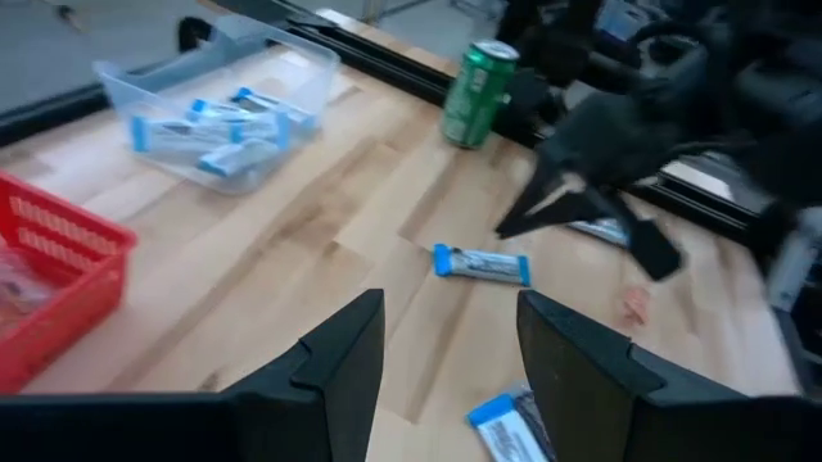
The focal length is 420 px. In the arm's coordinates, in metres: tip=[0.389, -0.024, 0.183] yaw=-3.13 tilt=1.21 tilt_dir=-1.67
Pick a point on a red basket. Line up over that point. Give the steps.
Red basket: pixel (72, 245)
Going straight down, the gripper lands: below the picture
Error right in the picture ≈ -0.192 m
Error up in the picture ≈ 0.119 m
Picture right, in the arm's axes = (cos(yaw), sin(yaw)) = (cos(-3.13), sin(-3.13)) = (-1.000, -0.012)
Picture up, in the arm's axes = (-sin(yaw), cos(yaw)) = (0.012, -1.000)
Move = error right · picture right + error up · picture up = -0.192 · (-1.000, -0.012) + 0.119 · (0.012, -1.000) = (0.193, -0.117) m
New position = tip + move = (0.389, -0.024) + (0.193, -0.117) = (0.582, -0.141) m
Length of the move = √(0.193² + (-0.117)²) = 0.226 m
Already lined up (within 0.02 m)? 0.226 ≥ 0.02, so no
